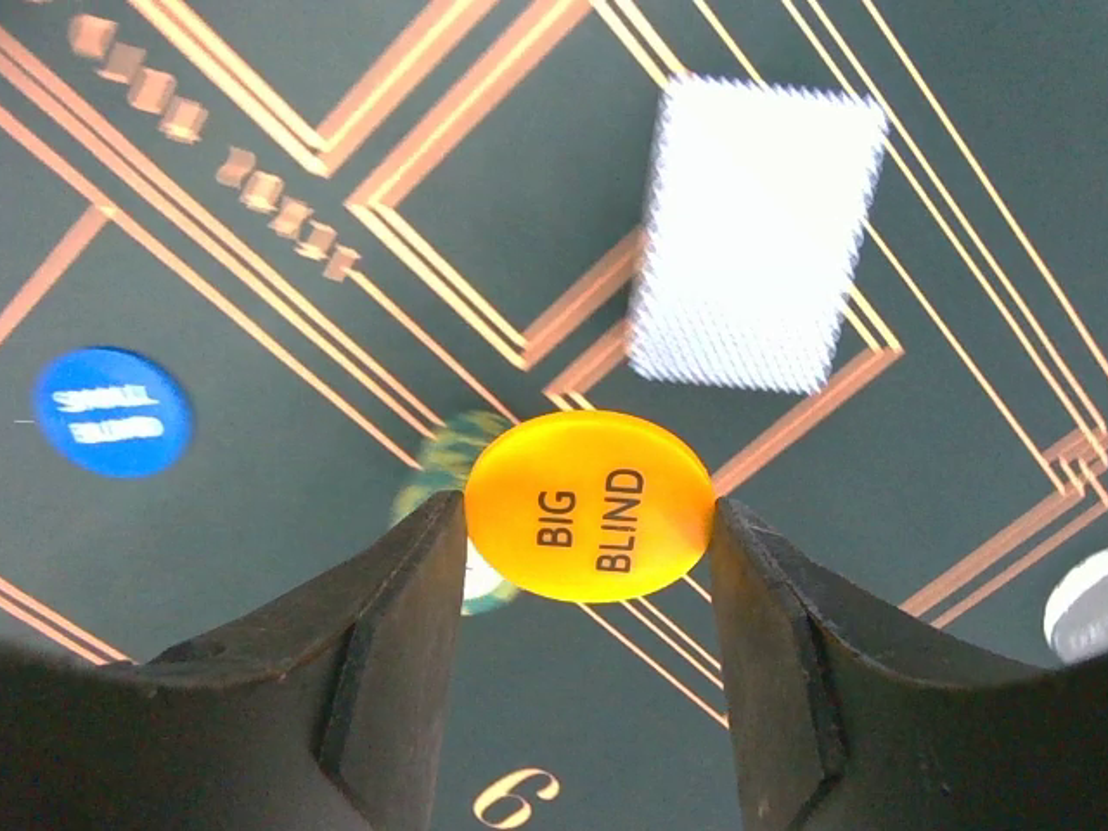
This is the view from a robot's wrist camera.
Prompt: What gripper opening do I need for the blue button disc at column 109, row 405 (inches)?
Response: 2.1 inches

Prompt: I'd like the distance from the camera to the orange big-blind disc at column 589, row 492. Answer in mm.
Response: 137 millimetres

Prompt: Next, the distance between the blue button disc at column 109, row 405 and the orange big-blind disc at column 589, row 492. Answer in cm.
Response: 21.0 centimetres

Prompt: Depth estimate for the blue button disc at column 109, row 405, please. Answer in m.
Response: 0.260 metres

